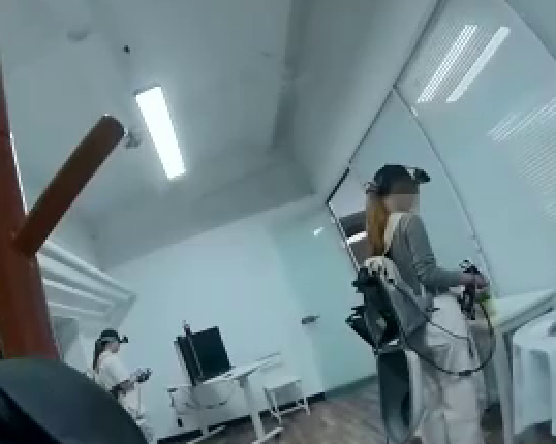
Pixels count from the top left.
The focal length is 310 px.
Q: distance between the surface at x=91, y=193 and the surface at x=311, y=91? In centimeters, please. Approximately 282 centimeters
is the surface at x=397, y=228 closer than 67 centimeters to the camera No
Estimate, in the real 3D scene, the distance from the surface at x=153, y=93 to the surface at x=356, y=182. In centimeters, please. Approximately 232 centimeters
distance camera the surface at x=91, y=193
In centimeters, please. Approximately 354 centimeters
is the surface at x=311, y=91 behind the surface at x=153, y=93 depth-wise Yes
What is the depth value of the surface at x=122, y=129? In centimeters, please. Approximately 17 centimeters
